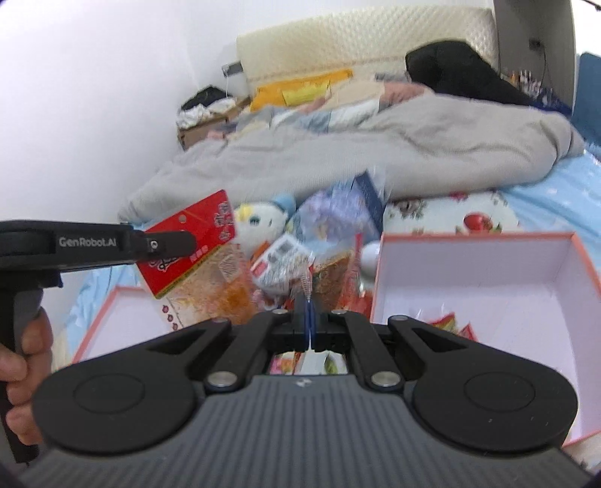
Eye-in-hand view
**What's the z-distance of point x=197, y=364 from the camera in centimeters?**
~6.3 centimetres

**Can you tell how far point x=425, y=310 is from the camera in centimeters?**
~40.5 centimetres

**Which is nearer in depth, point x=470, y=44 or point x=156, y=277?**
Point x=156, y=277

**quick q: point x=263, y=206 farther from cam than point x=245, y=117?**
No

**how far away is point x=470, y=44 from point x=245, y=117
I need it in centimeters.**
~157.0 centimetres

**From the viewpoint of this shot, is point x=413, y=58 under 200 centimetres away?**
Yes

